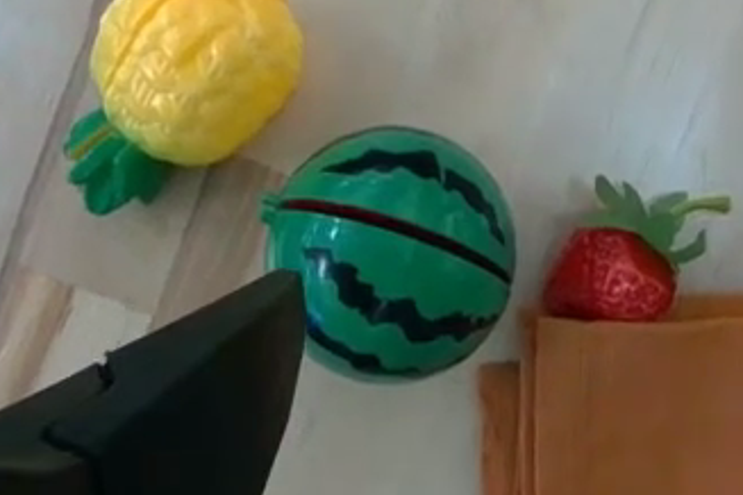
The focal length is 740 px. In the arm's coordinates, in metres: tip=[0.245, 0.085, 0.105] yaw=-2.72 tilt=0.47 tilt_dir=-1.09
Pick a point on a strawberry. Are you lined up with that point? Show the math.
Strawberry: at (619, 271)
Where the gripper would land: (523, 284)
Error right in the image: about 0.024 m
Error up in the image: about 0.004 m
Image right, in the arm's axes = (cos(yaw), sin(yaw)) = (cos(-2.72), sin(-2.72)) = (-0.912, -0.409)
Image up, in the arm's axes = (-sin(yaw), cos(yaw)) = (0.409, -0.912)
Move = error right * image right + error up * image up = 0.024 * (-0.912, -0.409) + 0.004 * (0.409, -0.912) = (-0.020, -0.013) m
New position = tip + move = (0.245, 0.085) + (-0.020, -0.013) = (0.225, 0.072) m
Distance to move = sqrt((-0.020)^2 + (-0.013)^2) = 0.024 m
Lined up (within 0.02 m)? 0.024 >= 0.02, so no
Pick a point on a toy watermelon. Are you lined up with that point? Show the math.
Toy watermelon: at (396, 253)
Where the gripper would land: (523, 284)
Error right in the image: about -0.029 m
Error up in the image: about 0.008 m
Image right, in the arm's axes = (cos(yaw), sin(yaw)) = (cos(-2.72), sin(-2.72)) = (-0.912, -0.409)
Image up, in the arm's axes = (-sin(yaw), cos(yaw)) = (0.409, -0.912)
Move = error right * image right + error up * image up = -0.029 * (-0.912, -0.409) + 0.008 * (0.409, -0.912) = (0.030, 0.005) m
New position = tip + move = (0.245, 0.085) + (0.030, 0.005) = (0.275, 0.090) m
Distance to move = sqrt(0.030^2 + 0.005^2) = 0.030 m
Lined up (within 0.02 m)? 0.030 >= 0.02, so no
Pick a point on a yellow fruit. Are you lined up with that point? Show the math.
Yellow fruit: at (194, 48)
Where the gripper would land: (523, 284)
Error right in the image: about -0.079 m
Error up in the image: about 0.056 m
Image right, in the arm's axes = (cos(yaw), sin(yaw)) = (cos(-2.72), sin(-2.72)) = (-0.912, -0.409)
Image up, in the arm's axes = (-sin(yaw), cos(yaw)) = (0.409, -0.912)
Move = error right * image right + error up * image up = -0.079 * (-0.912, -0.409) + 0.056 * (0.409, -0.912) = (0.095, -0.019) m
New position = tip + move = (0.245, 0.085) + (0.095, -0.019) = (0.340, 0.066) m
Distance to move = sqrt(0.095^2 + (-0.019)^2) = 0.097 m
Lined up (within 0.02 m)? 0.097 >= 0.02, so no
